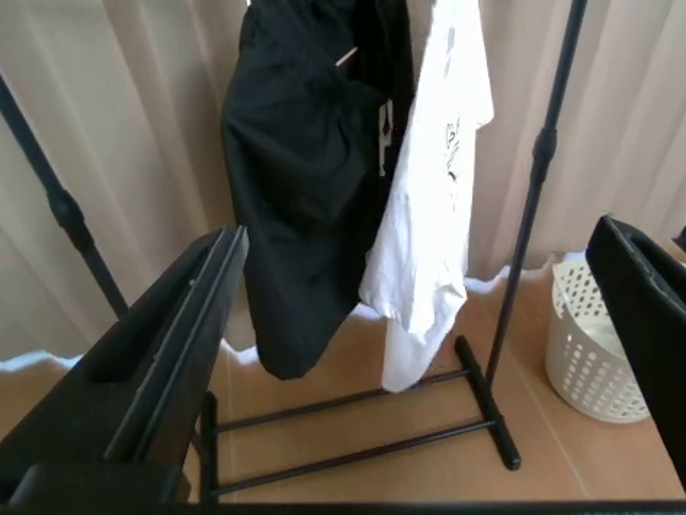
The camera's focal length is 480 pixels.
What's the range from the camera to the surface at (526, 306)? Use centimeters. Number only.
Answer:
156.3
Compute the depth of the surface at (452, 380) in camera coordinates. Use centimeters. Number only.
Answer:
137.1
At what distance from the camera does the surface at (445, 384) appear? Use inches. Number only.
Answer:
53.6
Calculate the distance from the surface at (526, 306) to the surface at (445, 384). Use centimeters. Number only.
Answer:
43.6
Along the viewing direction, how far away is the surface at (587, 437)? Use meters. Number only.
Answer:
1.218
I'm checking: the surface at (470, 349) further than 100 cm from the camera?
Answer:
Yes.
